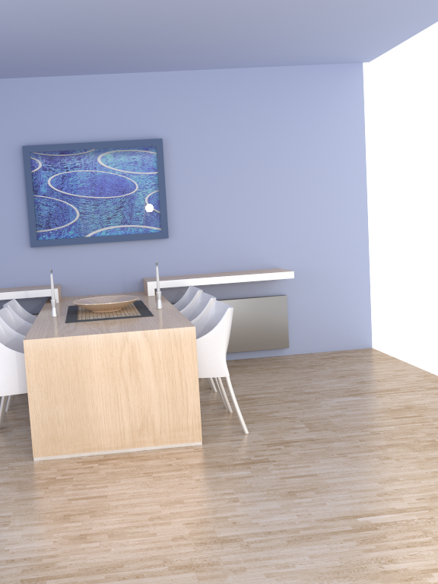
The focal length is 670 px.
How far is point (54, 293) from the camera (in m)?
4.814
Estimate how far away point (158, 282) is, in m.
4.883
